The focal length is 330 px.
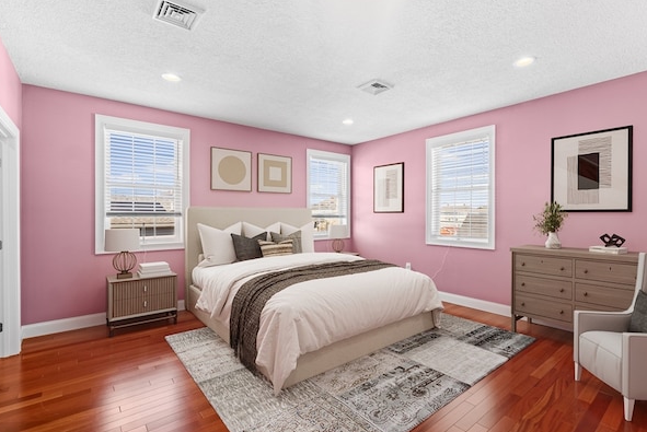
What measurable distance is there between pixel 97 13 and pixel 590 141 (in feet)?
14.8

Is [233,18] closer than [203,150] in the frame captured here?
Yes

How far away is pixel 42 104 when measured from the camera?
3.56 meters

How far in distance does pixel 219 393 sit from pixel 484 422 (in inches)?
70.1

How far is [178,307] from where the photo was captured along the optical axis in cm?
433

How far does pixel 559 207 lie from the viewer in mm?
3428

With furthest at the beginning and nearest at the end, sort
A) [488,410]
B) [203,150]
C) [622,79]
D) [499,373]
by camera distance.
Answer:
1. [203,150]
2. [622,79]
3. [499,373]
4. [488,410]

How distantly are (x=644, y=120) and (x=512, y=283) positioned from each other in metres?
1.97

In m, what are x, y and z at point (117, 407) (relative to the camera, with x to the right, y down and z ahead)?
(-1.37, 1.28, 2.22)

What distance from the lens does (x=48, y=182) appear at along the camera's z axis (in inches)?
142

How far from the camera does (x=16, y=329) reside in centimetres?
306

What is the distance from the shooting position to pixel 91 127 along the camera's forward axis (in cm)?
383

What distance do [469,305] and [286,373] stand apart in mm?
3146

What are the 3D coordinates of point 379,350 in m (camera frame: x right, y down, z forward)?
(0.52, 1.25, 3.00)

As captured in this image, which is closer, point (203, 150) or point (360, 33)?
point (360, 33)

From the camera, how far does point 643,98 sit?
3.01 meters

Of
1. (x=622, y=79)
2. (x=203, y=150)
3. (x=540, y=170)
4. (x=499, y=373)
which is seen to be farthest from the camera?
(x=203, y=150)

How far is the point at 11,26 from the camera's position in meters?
2.44

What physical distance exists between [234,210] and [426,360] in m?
3.11

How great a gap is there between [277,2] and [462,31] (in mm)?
1345

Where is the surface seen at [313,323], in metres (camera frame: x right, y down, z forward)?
(-0.07, 0.81, 2.45)

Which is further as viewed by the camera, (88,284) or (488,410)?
(88,284)

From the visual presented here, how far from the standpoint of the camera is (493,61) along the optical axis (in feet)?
9.35
